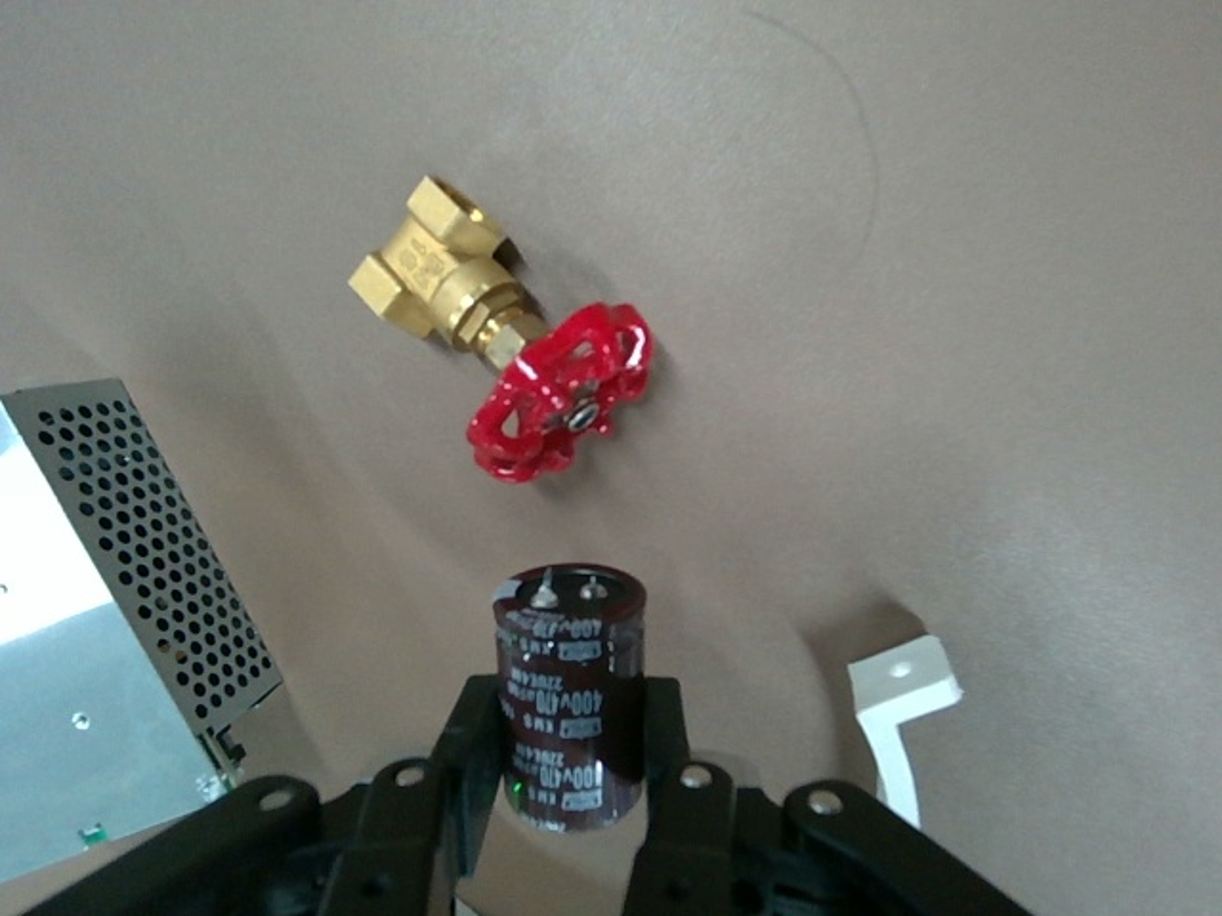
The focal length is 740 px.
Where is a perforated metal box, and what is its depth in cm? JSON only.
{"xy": [134, 653], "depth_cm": 19.7}
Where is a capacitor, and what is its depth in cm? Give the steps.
Pixel: (569, 619)
Edge pixels: (568, 563), (568, 829)
Size in pixels = 829 - 563 = 266 px
Physical size: about 5.2 cm
Depth = focal length * physical size / size in pixels = 740 * 5.2 / 266 = 14.5 cm
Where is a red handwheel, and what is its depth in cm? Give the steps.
Pixel: (558, 392)
Edge pixels: (487, 469), (641, 315)
Size in pixels = sqrt((641 - 487)^2 + (469 - 315)^2) = 218 px
Physical size: about 5.1 cm
Depth = focal length * physical size / size in pixels = 740 * 5.1 / 218 = 17.3 cm
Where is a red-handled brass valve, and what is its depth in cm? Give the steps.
Pixel: (434, 281)
Edge pixels: (374, 252), (610, 426)
Size in pixels = sqrt((610 - 374)^2 + (426 - 252)^2) = 293 px
Physical size: about 7.3 cm
Depth = focal length * physical size / size in pixels = 740 * 7.3 / 293 = 18.4 cm
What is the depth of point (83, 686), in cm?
20.2
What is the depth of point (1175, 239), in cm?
17.3
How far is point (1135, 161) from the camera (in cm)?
17.1
